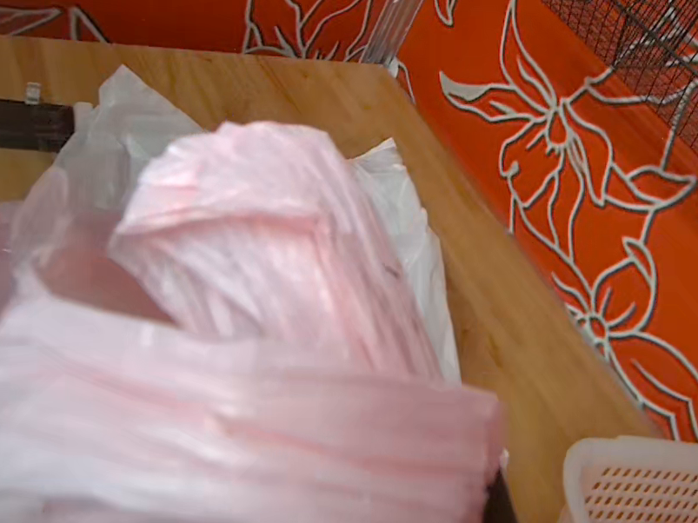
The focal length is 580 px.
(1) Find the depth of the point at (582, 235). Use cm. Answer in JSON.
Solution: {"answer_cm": 68.0}
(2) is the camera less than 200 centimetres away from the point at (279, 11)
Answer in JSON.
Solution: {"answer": true}
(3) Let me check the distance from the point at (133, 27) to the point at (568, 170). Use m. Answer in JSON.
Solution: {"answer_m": 0.547}
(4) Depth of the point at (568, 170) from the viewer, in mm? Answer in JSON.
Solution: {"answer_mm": 683}
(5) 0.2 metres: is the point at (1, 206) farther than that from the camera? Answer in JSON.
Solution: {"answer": true}
